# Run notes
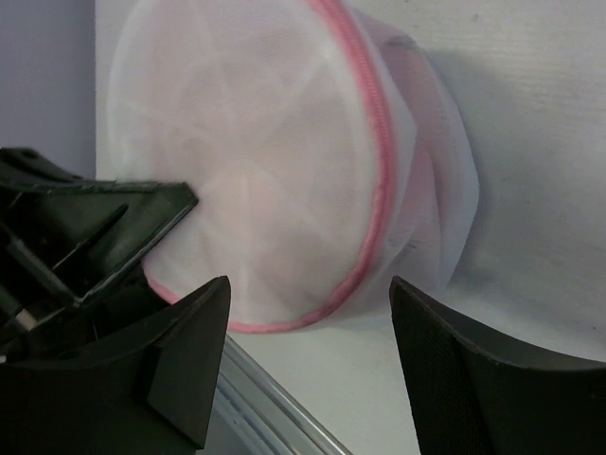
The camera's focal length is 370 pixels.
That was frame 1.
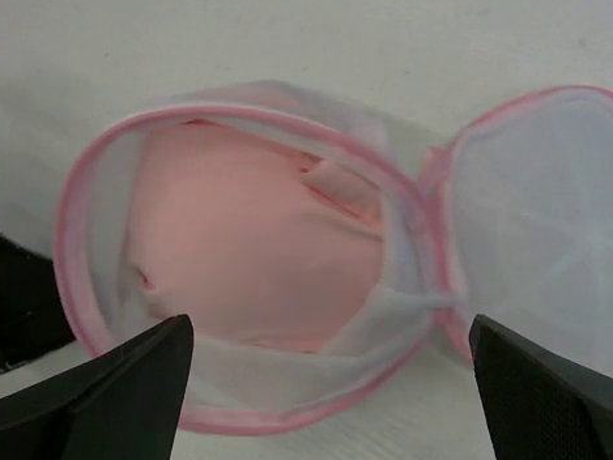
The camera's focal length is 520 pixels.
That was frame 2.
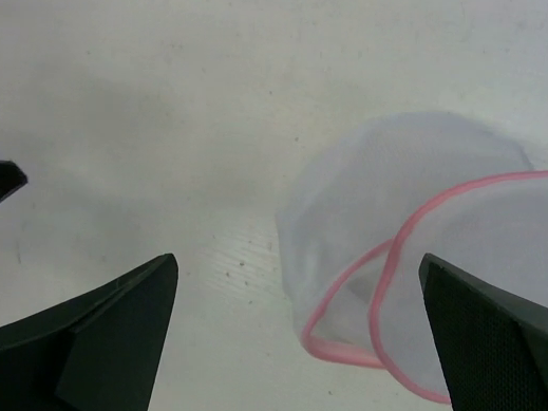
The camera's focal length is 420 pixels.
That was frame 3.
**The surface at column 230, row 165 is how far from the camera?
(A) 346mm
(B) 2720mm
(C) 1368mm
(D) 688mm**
(A) 346mm

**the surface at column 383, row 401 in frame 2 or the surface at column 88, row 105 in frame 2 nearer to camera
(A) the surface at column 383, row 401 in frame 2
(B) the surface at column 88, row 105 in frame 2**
(A) the surface at column 383, row 401 in frame 2

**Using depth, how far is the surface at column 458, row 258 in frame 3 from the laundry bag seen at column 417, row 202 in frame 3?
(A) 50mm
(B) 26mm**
(A) 50mm

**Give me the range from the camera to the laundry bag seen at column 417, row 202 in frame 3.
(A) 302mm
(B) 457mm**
(A) 302mm

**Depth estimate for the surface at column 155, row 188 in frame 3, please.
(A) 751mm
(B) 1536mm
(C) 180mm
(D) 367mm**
(D) 367mm

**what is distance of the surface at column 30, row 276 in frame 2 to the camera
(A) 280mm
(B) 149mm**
(A) 280mm

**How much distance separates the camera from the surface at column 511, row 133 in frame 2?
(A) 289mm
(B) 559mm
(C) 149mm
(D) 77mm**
(A) 289mm

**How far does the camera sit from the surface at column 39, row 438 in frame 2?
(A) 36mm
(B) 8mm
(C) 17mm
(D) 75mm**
(D) 75mm

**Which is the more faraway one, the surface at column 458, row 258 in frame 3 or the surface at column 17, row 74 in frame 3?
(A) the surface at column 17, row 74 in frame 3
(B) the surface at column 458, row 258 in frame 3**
(A) the surface at column 17, row 74 in frame 3

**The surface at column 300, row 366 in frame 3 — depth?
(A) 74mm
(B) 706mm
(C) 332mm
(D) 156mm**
(C) 332mm

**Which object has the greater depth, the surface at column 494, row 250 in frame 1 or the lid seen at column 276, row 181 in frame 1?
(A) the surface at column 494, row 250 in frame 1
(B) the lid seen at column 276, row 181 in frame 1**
(A) the surface at column 494, row 250 in frame 1

